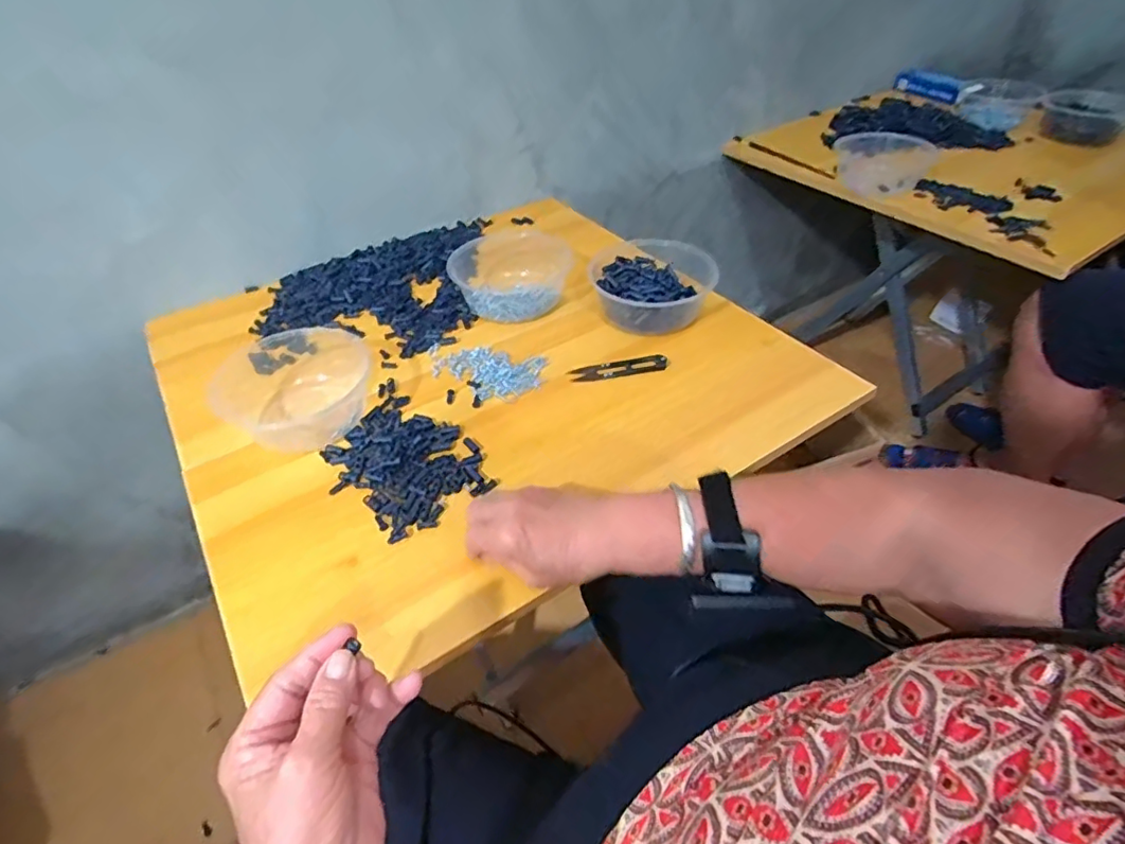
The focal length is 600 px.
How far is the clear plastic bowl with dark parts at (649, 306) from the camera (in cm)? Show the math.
Endpoints: (589, 280), (718, 280)
True span ≈ 15.1 cm
Apparent span = 718 − 589 = 129 px
Depth = focal length × true span / apparent span = 600 × 15.1 / 129 = 70.2 cm
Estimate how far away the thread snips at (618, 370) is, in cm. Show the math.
Endpoints: (570, 377), (669, 361)
True span ≈ 10.4 cm
Apparent span = √((669 − 570)² + (377 − 361)²) = 100 px
Depth = focal length × true span / apparent span = 600 × 10.4 / 100 = 62.4 cm
